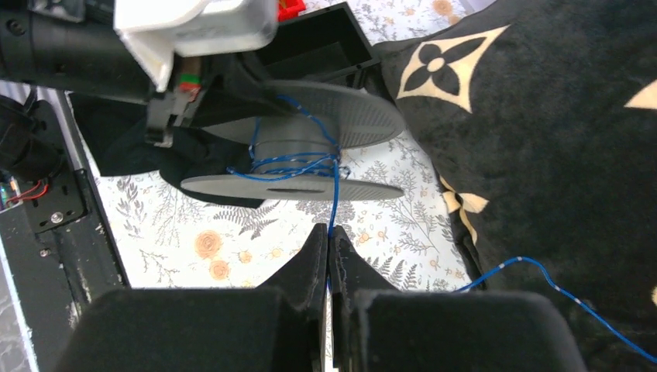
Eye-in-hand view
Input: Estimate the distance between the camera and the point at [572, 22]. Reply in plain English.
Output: About 353 mm.
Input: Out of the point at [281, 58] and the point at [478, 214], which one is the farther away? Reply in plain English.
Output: Farther: the point at [281, 58]
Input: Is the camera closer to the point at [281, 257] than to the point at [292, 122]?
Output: No
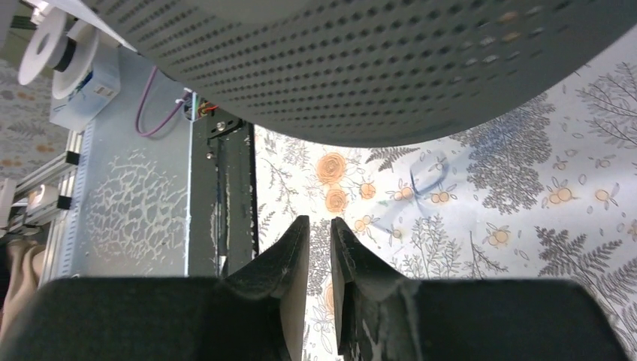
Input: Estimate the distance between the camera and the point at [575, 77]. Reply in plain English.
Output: About 286 mm.
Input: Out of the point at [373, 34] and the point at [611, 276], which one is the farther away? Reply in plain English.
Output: Farther: the point at [611, 276]
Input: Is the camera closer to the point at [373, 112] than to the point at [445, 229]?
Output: Yes
